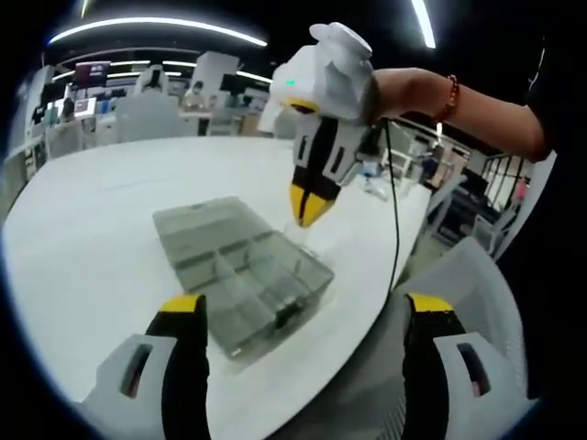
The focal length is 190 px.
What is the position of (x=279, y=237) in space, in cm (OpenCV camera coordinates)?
(-3.4, 3.5, 28.3)

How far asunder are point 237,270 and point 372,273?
242 mm

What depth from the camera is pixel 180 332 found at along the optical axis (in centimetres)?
6.3

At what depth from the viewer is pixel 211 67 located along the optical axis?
11.146 ft

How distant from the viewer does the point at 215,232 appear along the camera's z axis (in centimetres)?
26.1

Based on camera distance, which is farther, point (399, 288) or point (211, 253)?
point (399, 288)

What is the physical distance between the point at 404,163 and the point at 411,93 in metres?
1.204

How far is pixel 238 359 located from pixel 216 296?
2.86 inches

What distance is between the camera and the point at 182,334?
0.062 m

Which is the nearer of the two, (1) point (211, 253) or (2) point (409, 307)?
(2) point (409, 307)

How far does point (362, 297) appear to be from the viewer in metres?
0.275

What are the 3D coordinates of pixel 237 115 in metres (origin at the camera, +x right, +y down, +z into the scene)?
(-1.113, -1.669, 2.910)

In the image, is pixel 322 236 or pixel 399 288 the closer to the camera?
pixel 399 288

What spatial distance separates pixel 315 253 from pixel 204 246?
19.4 centimetres

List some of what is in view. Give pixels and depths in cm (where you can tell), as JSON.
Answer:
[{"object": "beaded bracelet", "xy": [454, 96]}, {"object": "box", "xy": [243, 270], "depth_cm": 21.2}]

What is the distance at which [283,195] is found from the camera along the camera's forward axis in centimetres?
52.6

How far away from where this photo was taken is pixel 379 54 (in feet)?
8.872

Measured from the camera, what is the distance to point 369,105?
14.6 cm
